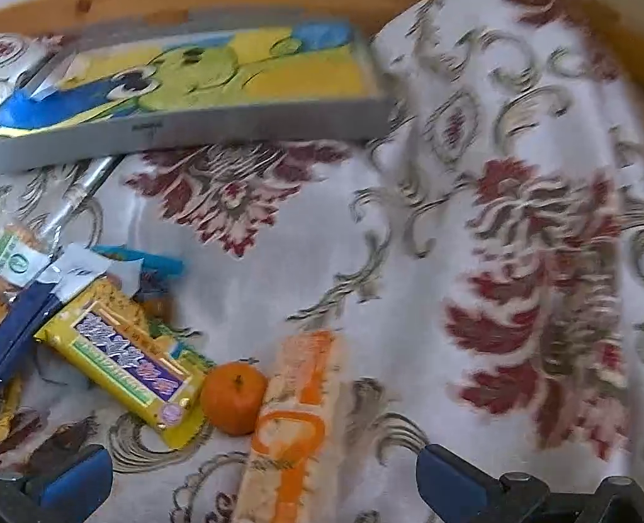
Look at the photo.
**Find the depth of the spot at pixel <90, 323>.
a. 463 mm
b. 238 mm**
b

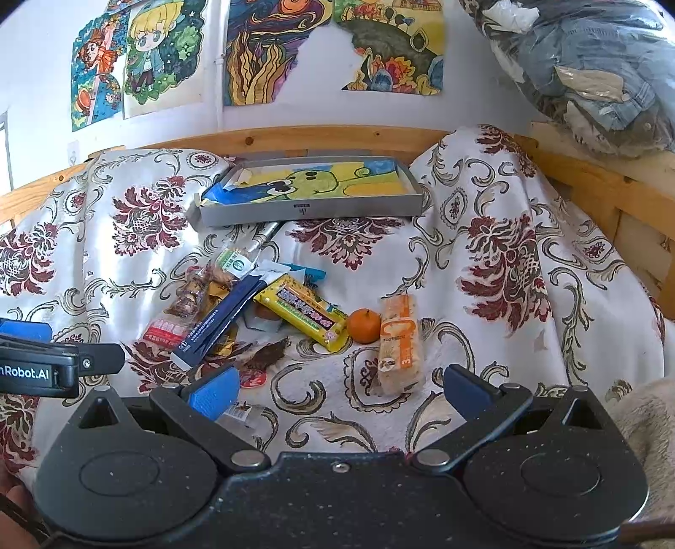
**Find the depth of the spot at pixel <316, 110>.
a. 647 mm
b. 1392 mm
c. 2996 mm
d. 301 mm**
a

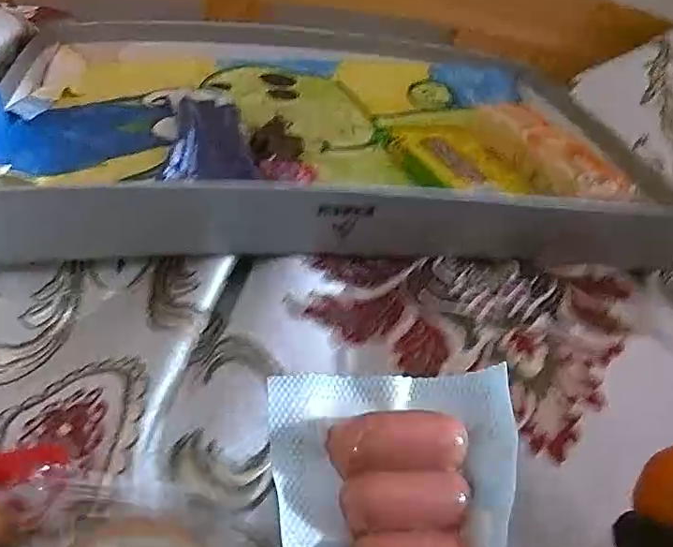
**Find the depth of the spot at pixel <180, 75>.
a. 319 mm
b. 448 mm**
b

